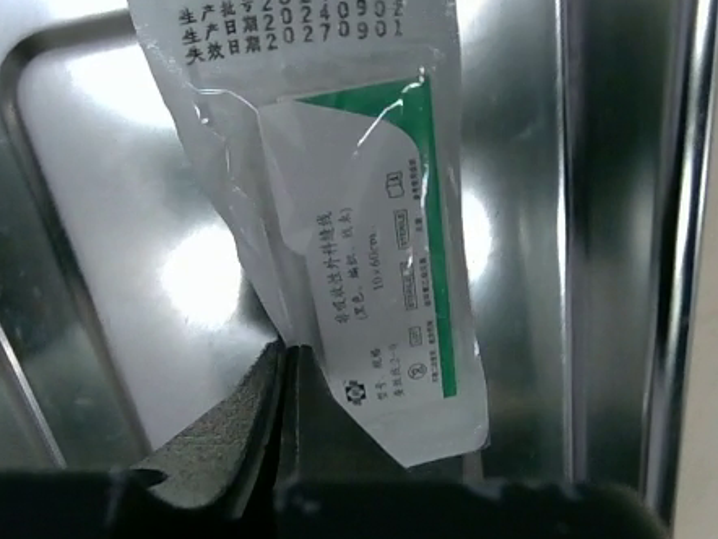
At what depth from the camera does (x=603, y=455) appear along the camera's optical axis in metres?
0.17

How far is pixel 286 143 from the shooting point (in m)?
0.12

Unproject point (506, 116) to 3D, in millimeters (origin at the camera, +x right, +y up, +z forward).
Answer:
(28, 30, 126)

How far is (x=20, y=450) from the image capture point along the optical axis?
0.16 m

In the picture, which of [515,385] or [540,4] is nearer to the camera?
[540,4]

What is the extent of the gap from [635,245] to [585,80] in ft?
0.12

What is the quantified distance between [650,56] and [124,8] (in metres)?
0.10

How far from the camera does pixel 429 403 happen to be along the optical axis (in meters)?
0.14

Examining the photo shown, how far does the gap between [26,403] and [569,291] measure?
135mm

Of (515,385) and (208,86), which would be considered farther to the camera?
(515,385)

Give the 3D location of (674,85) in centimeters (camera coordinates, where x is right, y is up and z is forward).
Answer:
(5.9, 3.4, 12.4)

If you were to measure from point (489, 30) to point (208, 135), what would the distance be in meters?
0.06

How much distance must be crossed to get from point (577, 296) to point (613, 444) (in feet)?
0.15

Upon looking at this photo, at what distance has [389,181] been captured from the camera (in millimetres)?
121

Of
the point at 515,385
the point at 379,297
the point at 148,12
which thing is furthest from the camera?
the point at 515,385

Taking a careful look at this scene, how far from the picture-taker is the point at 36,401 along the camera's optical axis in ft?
0.52

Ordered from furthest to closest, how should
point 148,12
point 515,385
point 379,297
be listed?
point 515,385, point 379,297, point 148,12

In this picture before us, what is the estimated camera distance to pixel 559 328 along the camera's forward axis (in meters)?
0.15

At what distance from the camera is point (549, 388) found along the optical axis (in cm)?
15.5

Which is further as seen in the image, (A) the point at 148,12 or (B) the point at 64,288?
(B) the point at 64,288

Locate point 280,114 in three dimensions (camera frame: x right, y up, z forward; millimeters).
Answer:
(-14, 28, 115)

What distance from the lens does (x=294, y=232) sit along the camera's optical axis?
0.12 metres

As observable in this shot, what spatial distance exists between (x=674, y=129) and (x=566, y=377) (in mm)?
60
